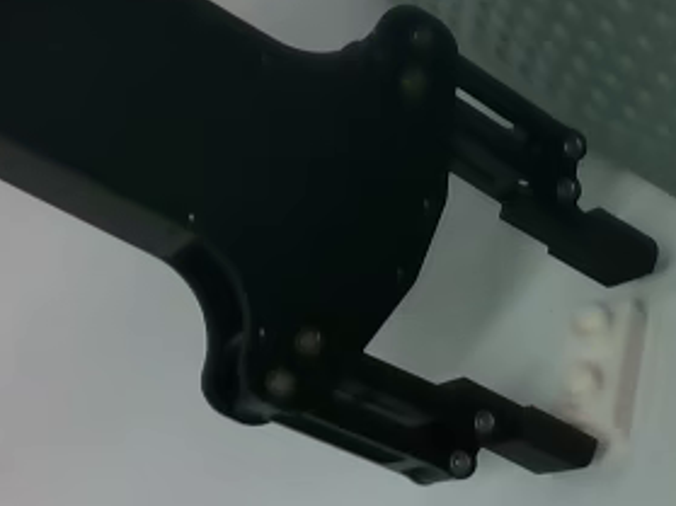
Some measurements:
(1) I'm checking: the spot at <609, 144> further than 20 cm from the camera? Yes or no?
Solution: Yes.
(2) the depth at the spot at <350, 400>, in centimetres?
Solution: 25 cm.
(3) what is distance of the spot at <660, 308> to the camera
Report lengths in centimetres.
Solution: 33 cm.
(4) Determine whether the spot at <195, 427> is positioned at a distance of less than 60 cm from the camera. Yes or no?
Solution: Yes.
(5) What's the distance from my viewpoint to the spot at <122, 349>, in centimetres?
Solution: 42 cm.
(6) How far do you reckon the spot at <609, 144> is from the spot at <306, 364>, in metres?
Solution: 0.12 m.
